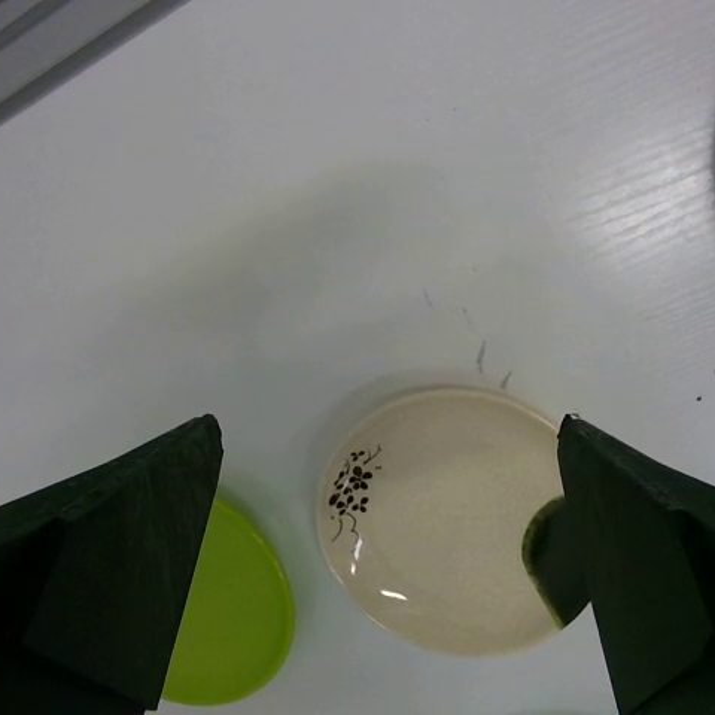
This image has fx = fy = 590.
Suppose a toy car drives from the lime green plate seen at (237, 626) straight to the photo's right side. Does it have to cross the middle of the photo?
yes
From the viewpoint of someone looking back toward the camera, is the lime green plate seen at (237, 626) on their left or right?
right
